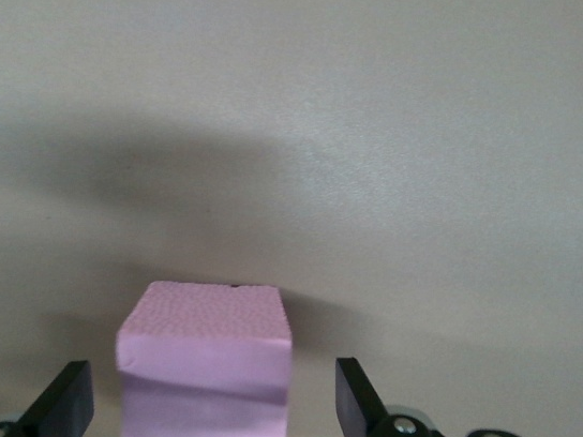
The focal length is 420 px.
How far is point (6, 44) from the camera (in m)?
0.179
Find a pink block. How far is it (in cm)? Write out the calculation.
Pixel: (203, 348)
Endpoints: (121, 375), (289, 375)
Apparent size = 289 − 121 = 168 px
Real size ≈ 5.8 cm
Distance from the camera = focal length × real size / apparent size = 420 × 5.8 / 168 = 14.5 cm
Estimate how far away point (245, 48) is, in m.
0.181
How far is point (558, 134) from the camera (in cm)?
18.7
